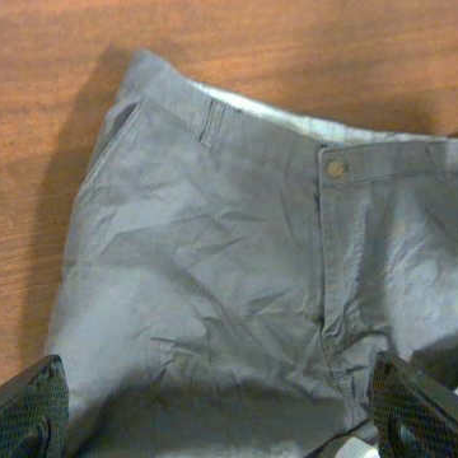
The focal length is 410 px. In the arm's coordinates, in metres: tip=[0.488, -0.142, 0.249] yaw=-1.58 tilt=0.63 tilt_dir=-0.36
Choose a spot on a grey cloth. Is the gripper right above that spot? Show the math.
Grey cloth: at (267, 258)
Spot straight below the gripper: (147, 310)
Gap right in the image ≈ 0.108 m
Gap up in the image ≈ 0.044 m
Image right, in the arm's axes = (cos(yaw), sin(yaw)) = (cos(-1.58), sin(-1.58)) = (-0.009, -1.000)
Image up, in the arm's axes = (-sin(yaw), cos(yaw)) = (1.000, -0.009)
Move = gap right · image right + gap up · image up = 0.108 · (-0.009, -1.000) + 0.044 · (1.000, -0.009) = (0.043, -0.108) m
Goal = tip + move = (0.488, -0.142) + (0.043, -0.108) = (0.531, -0.250) m
Length of the move = √(0.043² + (-0.108)²) = 0.116 m
Lined up (within 0.02 m)? 0.116 ≥ 0.02, so no
